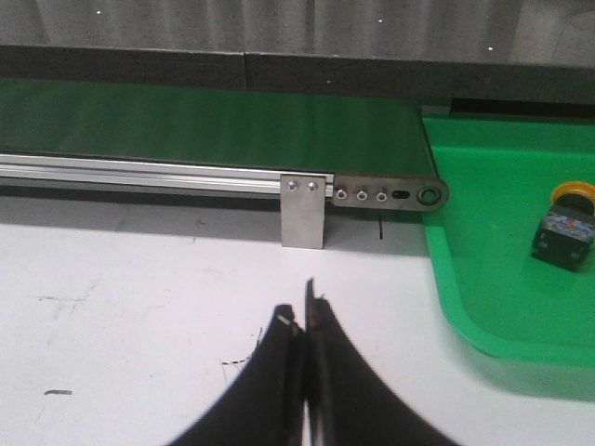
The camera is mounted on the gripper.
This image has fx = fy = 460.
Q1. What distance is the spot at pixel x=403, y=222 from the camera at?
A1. 15.7 in

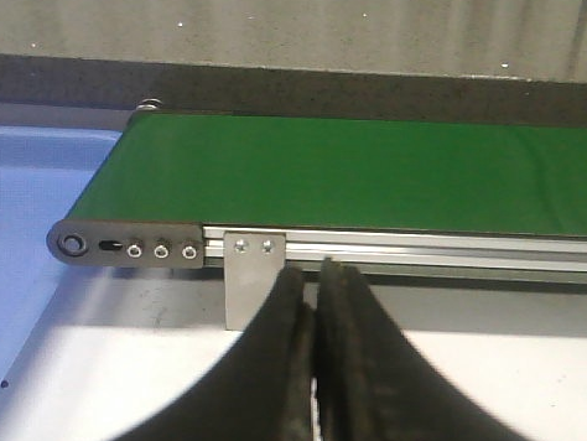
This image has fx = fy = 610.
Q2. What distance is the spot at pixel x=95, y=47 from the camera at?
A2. 19.9 in

